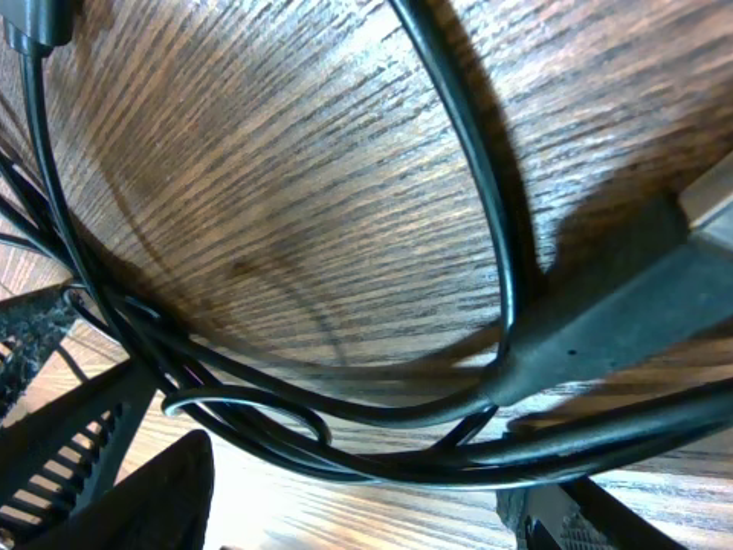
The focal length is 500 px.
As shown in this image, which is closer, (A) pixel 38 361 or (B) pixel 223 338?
(B) pixel 223 338

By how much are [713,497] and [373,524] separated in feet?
0.414

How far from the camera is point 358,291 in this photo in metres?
0.094

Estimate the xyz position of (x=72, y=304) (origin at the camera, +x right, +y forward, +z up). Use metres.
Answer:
(-0.112, 0.188, -0.011)

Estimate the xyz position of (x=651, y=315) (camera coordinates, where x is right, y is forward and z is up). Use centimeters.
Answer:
(3.3, 5.6, -0.5)

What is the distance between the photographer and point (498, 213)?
0.063 m

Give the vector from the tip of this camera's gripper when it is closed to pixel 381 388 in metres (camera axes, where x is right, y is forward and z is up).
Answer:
(0.004, 0.017, 0.009)

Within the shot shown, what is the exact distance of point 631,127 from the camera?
2.00 inches

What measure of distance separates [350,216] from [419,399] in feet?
0.151

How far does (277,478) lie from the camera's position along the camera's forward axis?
0.687ft

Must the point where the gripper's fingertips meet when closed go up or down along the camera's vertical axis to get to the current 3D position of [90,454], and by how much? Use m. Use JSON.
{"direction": "down", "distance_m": 0.023}

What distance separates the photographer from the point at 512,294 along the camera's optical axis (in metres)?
0.069

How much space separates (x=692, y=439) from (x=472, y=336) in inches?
1.33

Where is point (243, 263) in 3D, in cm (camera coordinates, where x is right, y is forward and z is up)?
(-2.7, 11.0, 0.3)

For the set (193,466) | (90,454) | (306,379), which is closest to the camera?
(193,466)

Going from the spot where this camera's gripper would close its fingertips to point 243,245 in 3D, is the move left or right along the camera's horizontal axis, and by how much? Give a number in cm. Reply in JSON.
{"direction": "left", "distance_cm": 2.6}

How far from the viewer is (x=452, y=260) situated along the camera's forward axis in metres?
0.076

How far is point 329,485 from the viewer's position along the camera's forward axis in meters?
0.175

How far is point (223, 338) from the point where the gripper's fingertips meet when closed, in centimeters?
6.5

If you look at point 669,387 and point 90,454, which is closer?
point 669,387

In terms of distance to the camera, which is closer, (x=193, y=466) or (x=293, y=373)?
(x=193, y=466)

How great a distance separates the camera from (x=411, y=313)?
90 mm

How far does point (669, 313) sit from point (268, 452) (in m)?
0.105

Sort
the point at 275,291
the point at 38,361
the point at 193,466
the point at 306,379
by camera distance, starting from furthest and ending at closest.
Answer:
the point at 38,361, the point at 306,379, the point at 275,291, the point at 193,466

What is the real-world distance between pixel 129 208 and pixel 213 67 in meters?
0.061

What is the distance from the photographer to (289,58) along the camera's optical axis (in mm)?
69

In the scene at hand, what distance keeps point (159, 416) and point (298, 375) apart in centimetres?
16.1
